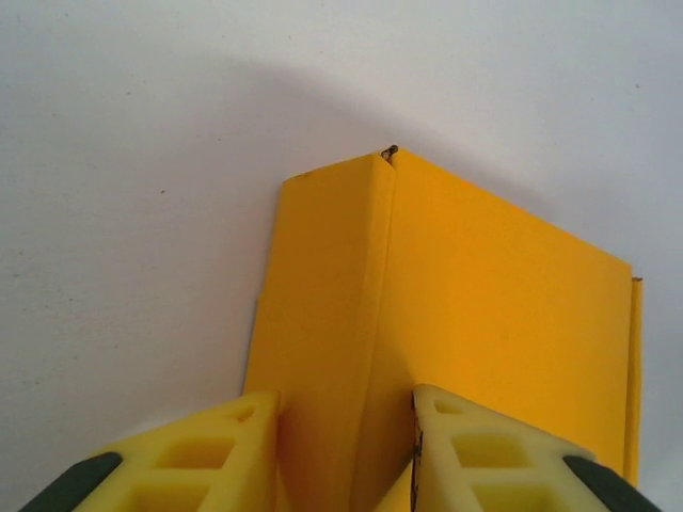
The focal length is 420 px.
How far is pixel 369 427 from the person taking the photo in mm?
85

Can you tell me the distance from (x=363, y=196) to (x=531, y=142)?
14.8 cm

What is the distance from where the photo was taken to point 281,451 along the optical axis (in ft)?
0.297

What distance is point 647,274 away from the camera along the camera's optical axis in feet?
0.976

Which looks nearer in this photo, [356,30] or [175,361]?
[175,361]

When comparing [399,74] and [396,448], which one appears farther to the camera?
[399,74]

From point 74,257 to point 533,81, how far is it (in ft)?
0.698

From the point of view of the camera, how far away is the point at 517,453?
6.7cm

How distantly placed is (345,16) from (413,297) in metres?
0.097

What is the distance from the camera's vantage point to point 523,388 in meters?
0.124

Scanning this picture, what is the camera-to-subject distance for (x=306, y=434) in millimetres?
89

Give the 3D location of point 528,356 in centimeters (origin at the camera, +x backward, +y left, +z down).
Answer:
(-12.7, -5.8, 3.1)

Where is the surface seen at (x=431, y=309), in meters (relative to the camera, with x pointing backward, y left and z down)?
(-0.102, -0.023, 0.013)

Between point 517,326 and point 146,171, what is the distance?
11.0 cm

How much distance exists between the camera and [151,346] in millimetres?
99

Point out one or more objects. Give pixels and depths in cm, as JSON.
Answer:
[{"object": "box", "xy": [480, 309], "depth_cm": 11.4}]

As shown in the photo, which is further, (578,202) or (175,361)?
(578,202)

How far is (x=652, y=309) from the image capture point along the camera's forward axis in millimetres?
302
